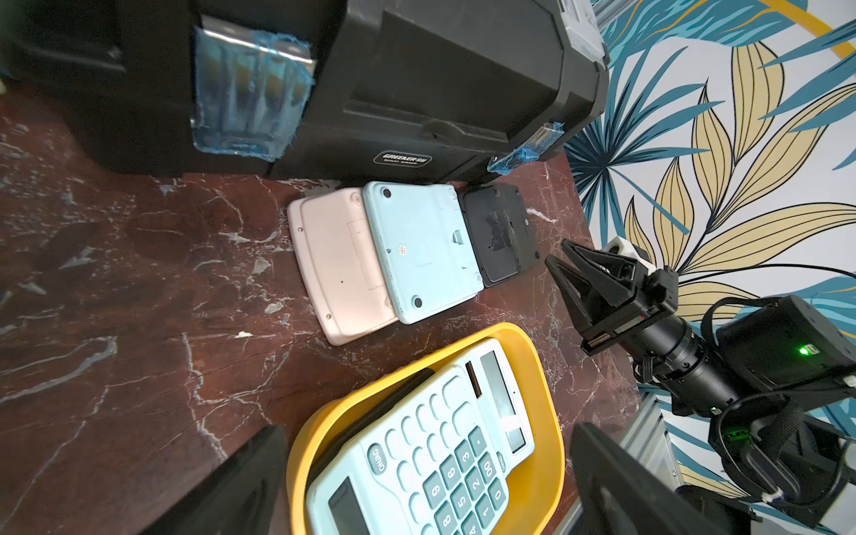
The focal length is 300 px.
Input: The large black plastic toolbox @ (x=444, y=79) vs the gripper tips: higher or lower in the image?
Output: Higher
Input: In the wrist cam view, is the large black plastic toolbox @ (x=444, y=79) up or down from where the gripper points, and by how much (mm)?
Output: Up: 101mm
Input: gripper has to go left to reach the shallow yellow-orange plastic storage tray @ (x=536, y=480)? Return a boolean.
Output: False
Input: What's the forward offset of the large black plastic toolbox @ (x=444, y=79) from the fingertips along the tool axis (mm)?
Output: 155mm
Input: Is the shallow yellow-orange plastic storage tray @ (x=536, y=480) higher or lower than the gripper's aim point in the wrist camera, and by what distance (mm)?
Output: Down: 219mm
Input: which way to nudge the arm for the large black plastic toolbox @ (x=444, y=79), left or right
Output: Right
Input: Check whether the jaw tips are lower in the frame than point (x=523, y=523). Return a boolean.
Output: False
